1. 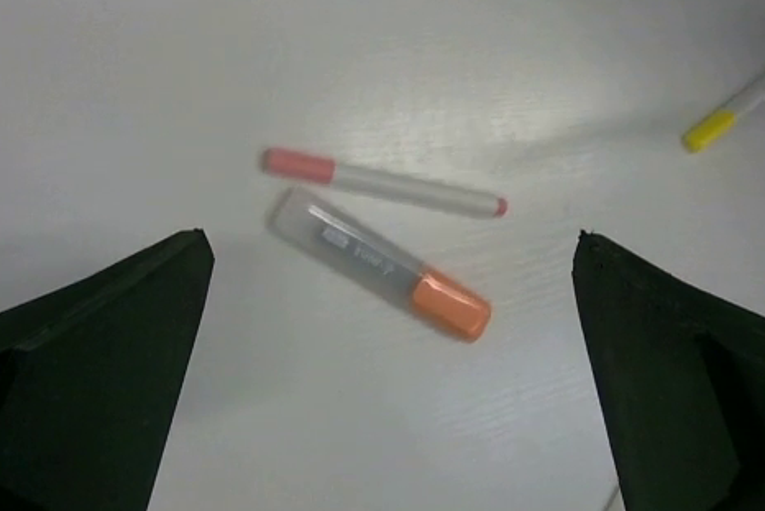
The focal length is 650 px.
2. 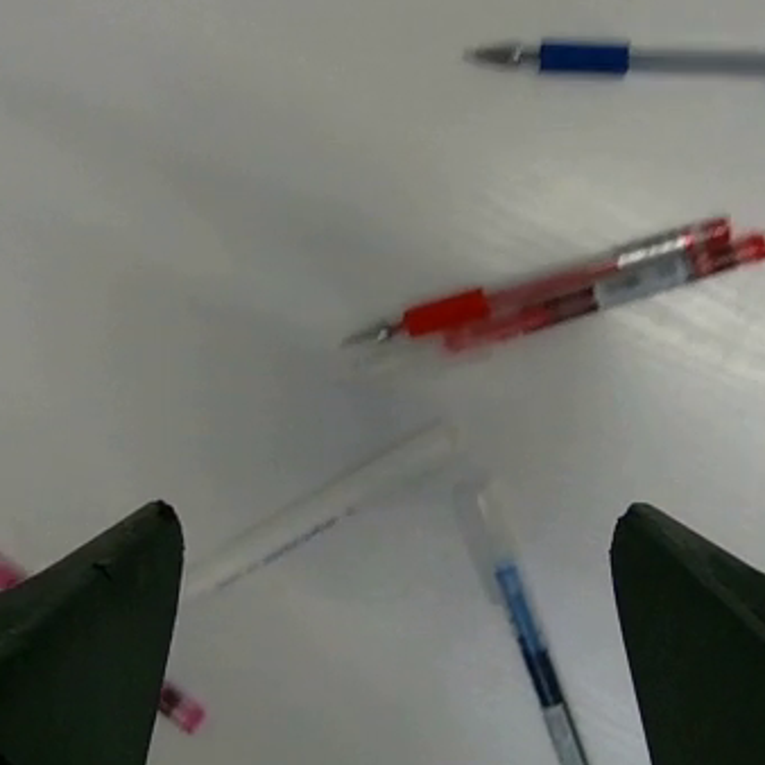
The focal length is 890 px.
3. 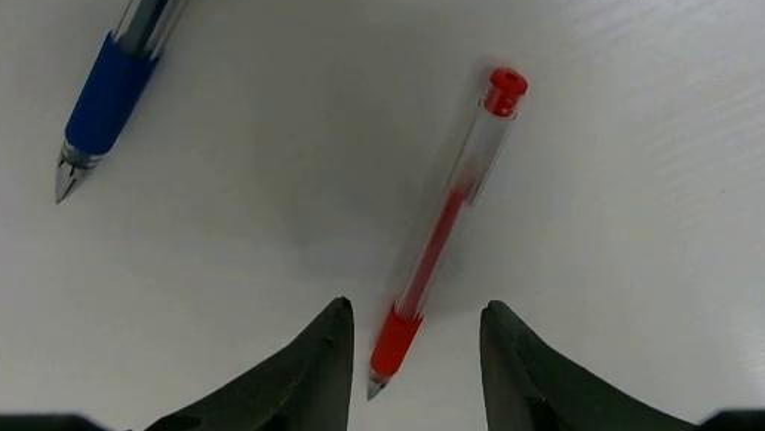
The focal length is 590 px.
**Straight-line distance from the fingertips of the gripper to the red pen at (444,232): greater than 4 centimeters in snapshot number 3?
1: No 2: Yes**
1: No

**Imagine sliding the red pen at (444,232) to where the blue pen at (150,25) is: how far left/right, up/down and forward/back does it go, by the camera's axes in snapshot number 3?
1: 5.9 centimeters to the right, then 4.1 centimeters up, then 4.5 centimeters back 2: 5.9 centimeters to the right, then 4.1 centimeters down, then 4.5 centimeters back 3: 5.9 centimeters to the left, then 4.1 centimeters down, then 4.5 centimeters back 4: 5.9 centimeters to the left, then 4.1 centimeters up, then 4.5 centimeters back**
4: 5.9 centimeters to the left, then 4.1 centimeters up, then 4.5 centimeters back

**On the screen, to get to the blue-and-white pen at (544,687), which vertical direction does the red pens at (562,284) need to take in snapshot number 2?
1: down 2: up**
1: down

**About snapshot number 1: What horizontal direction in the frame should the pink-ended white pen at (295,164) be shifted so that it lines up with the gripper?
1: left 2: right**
2: right

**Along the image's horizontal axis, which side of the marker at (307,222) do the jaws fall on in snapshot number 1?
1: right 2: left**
1: right

